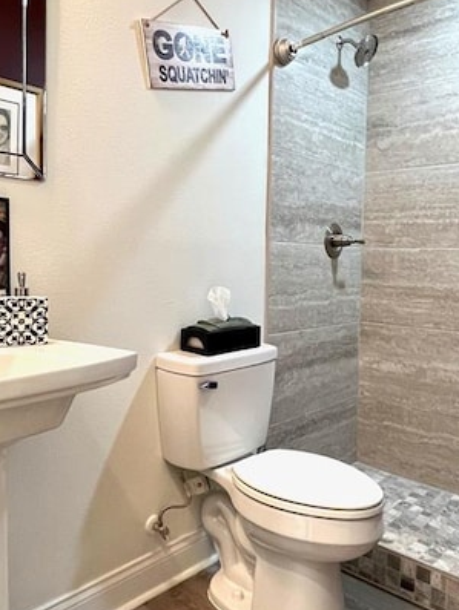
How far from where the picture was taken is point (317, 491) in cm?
144

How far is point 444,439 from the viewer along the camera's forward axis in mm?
2268

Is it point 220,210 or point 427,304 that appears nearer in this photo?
point 220,210

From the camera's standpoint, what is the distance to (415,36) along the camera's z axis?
2.27 m

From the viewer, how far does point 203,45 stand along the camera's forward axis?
5.47 feet

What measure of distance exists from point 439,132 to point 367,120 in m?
0.35

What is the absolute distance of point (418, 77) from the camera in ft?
7.48

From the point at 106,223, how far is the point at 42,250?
0.67ft

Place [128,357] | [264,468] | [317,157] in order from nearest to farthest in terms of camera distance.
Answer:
1. [128,357]
2. [264,468]
3. [317,157]

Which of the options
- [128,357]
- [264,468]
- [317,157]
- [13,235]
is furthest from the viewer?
[317,157]

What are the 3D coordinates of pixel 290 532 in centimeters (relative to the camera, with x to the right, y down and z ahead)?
(16, 58, 139)

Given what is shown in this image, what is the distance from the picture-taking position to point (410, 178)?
2.33 metres

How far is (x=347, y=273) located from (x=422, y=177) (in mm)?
525

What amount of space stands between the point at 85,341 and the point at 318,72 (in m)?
1.45

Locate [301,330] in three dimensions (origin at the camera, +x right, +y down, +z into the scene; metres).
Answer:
(0.29, 0.10, 2.16)

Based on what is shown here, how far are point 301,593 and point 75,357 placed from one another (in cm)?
92

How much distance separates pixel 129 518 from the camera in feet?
5.40

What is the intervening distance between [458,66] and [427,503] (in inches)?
70.1

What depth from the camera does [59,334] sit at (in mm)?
1422

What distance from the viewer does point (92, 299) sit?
149cm

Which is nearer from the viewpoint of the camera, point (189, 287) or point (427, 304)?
point (189, 287)

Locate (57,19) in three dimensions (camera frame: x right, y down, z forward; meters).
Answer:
(-0.43, -0.73, 1.35)

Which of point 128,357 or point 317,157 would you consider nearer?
point 128,357
